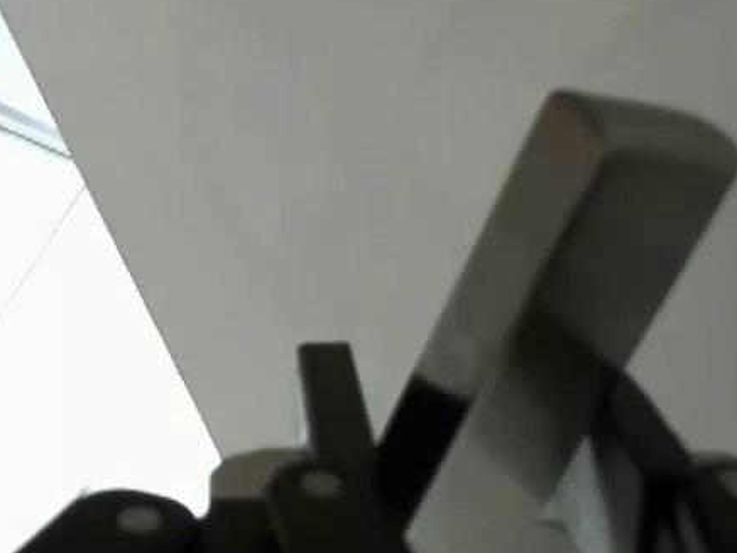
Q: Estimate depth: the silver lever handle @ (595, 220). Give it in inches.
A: 5.5 in or so.
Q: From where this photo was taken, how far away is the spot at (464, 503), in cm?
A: 15.6 cm, roughly.
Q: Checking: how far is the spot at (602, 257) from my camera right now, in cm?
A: It's about 14.4 cm away.
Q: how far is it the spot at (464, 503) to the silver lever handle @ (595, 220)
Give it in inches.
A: approx 1.6 in
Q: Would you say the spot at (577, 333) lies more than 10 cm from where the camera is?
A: Yes
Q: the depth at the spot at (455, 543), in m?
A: It's 0.159 m away.
